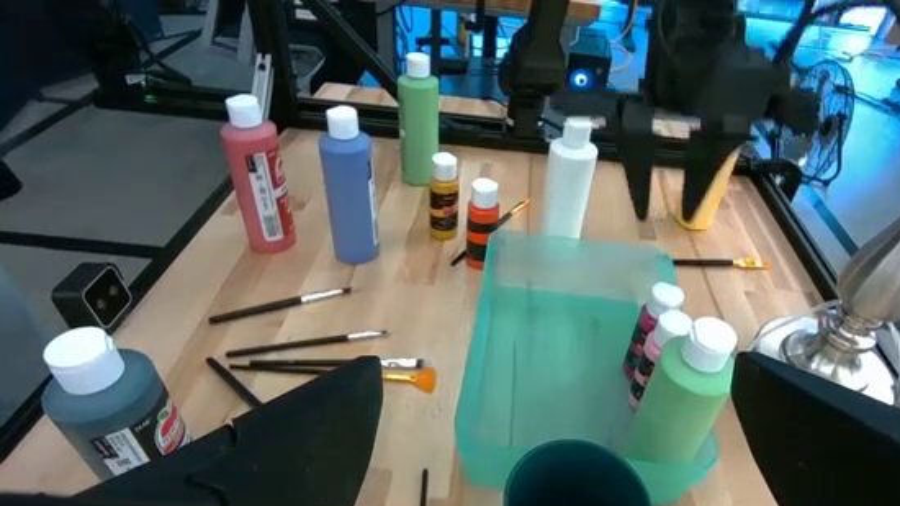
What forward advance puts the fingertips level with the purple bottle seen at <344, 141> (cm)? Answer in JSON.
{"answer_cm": 41.4}
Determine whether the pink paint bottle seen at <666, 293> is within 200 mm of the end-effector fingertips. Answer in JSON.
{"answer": false}
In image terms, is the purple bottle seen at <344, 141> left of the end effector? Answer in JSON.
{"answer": true}
